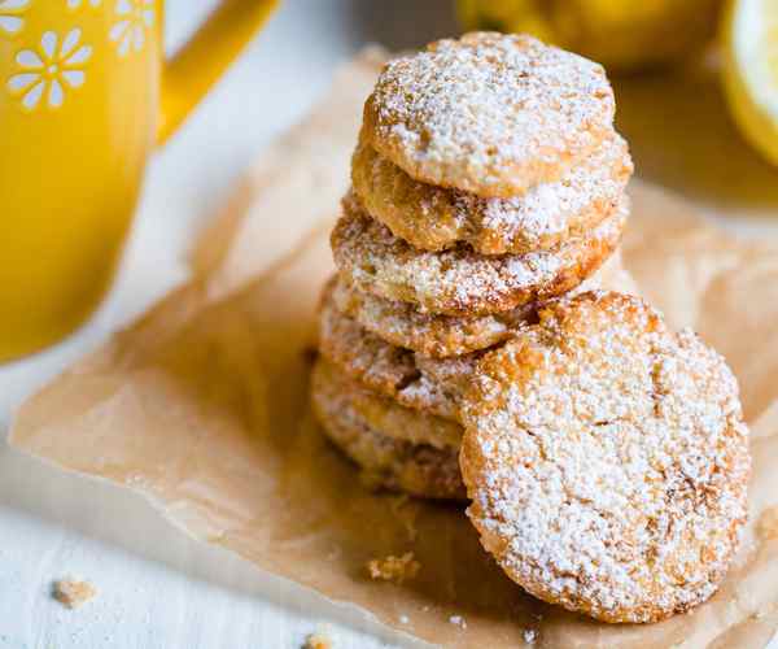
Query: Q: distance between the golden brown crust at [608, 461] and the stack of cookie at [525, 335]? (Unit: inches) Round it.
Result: about 1 inch
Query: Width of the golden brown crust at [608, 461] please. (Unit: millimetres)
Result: about 59 millimetres
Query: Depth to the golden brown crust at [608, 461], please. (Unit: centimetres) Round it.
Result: about 30 centimetres
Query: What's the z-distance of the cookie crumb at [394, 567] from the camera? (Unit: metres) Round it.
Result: about 0.31 metres
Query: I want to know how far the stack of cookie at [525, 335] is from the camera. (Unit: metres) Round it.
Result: about 0.31 metres
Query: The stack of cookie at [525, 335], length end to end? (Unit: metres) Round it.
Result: about 0.11 metres
